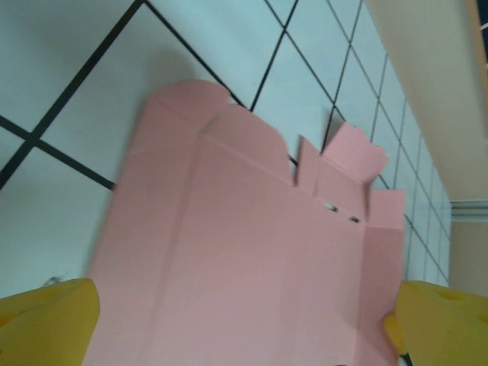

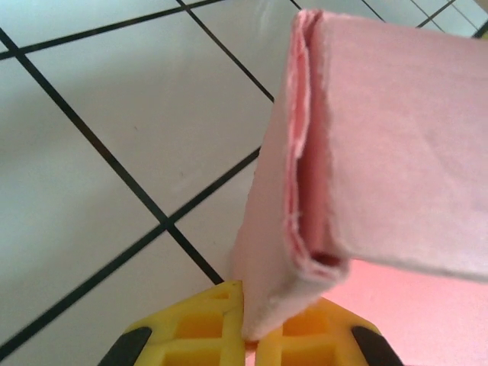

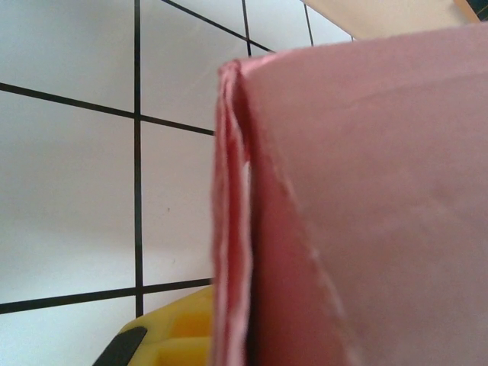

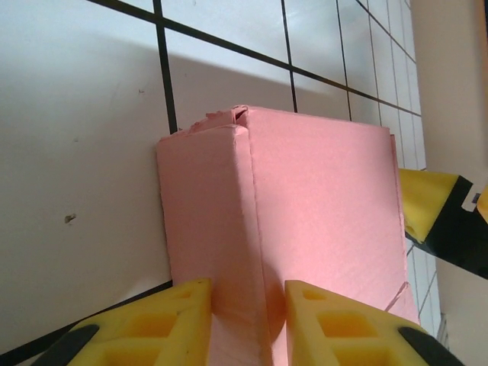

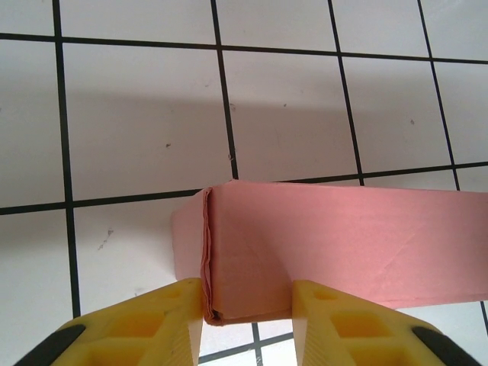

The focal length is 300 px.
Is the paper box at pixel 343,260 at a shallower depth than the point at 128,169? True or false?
True

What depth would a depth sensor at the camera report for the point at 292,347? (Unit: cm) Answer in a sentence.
The distance between the lens and the point at 292,347 is 19.6 centimeters.

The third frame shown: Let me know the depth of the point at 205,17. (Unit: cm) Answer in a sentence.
The picture puts the point at 205,17 at a depth of 24.2 centimeters.

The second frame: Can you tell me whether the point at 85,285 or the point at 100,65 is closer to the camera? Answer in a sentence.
From the camera's viewpoint, the closer of the point at 85,285 and the point at 100,65 is the point at 85,285.

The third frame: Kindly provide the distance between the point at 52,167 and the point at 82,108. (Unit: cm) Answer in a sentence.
The distance from the point at 52,167 to the point at 82,108 is 3.8 centimeters.

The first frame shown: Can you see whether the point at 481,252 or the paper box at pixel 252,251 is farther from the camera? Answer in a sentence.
Seen from the camera, of the point at 481,252 and the paper box at pixel 252,251 the further one is the point at 481,252.

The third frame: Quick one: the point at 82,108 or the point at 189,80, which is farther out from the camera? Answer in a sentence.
Given the point at 189,80 and the point at 82,108, the farther one from the lens is the point at 189,80.

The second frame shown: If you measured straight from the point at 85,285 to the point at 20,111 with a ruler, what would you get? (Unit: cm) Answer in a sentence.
The estimated distance from the point at 20,111 to the point at 85,285 is 7.5 centimeters.

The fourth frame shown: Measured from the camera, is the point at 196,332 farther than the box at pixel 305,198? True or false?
False

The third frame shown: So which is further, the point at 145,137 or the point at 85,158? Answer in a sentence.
Of the pair the point at 145,137 and the point at 85,158, the one farther out is the point at 145,137.

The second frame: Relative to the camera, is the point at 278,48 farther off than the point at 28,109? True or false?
True

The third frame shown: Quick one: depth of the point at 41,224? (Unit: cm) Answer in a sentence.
Looking through the camera, the point at 41,224 is about 13.7 centimeters away.

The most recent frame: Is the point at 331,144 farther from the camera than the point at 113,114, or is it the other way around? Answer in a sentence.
In terms of distance to the camera, between the point at 331,144 and the point at 113,114 the larger belongs to the point at 331,144.

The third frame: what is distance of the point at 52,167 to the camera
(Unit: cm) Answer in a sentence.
The estimated depth of the point at 52,167 from the camera is 14.6 centimeters.

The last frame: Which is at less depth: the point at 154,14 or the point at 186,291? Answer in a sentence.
Of the point at 154,14 and the point at 186,291, the shallower in depth is the point at 186,291.

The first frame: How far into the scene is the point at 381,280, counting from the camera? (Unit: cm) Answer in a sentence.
The point at 381,280 is at a depth of 32.9 centimeters.

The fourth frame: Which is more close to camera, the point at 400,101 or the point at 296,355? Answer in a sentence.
Of the point at 400,101 and the point at 296,355, the one in front from the camera's view is the point at 296,355.

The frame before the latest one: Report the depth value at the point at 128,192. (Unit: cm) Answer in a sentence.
The range from the camera to the point at 128,192 is 10.1 centimeters.

